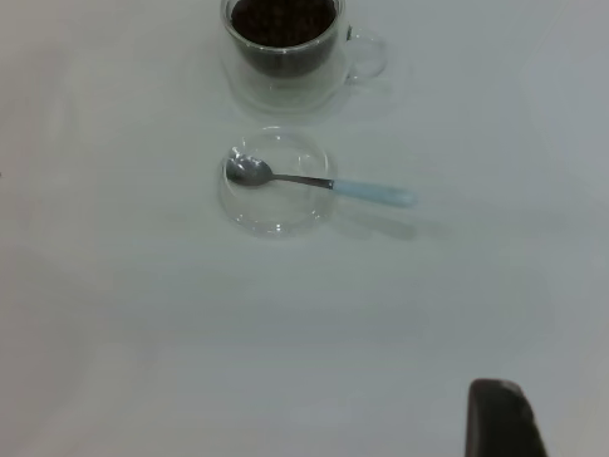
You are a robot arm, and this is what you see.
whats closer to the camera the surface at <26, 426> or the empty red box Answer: no empty red box in this image
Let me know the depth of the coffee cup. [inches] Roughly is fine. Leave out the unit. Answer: 21
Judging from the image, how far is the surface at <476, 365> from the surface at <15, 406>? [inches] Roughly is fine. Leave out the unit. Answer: 11
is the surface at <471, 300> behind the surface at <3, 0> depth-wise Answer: nope
